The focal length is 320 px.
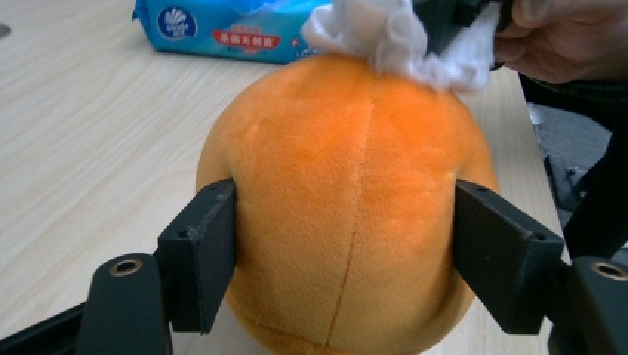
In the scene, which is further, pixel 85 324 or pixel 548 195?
pixel 548 195

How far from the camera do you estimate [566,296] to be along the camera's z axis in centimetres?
6.2

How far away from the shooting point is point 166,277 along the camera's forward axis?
6.5 centimetres

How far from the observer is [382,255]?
0.074 meters

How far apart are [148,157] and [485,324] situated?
225 mm

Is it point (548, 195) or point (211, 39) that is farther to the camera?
point (211, 39)

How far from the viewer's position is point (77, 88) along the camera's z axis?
260 mm

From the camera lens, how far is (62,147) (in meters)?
0.215

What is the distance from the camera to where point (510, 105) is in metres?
0.314

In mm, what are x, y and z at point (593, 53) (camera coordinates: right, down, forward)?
(155, -69, 177)

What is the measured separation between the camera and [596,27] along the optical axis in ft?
0.523

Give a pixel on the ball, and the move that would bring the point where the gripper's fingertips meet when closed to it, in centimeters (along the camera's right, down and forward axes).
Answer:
(348,200), offset (-0.2, -0.2, -3.9)

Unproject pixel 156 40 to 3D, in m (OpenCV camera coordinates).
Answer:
(-0.147, -0.128, 0.297)

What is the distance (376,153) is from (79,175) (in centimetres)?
20.5

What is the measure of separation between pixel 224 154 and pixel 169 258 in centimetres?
3.4

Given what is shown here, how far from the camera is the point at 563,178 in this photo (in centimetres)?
120.9

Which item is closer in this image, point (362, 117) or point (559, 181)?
point (362, 117)

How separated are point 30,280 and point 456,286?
19.0cm
